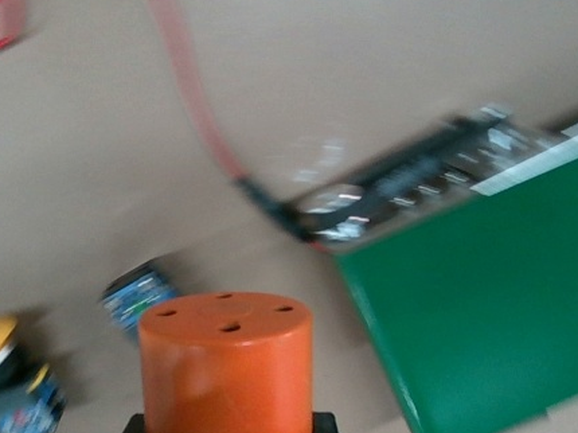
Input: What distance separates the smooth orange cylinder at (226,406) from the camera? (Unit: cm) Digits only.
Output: 11.3
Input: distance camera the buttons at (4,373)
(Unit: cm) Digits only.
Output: 30.9
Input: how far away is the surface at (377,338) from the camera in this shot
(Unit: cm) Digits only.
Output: 28.8
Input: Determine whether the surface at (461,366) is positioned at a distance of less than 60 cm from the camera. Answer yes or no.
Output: Yes
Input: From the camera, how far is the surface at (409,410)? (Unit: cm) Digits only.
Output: 30.5
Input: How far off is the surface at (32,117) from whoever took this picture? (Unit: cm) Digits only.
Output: 29.3
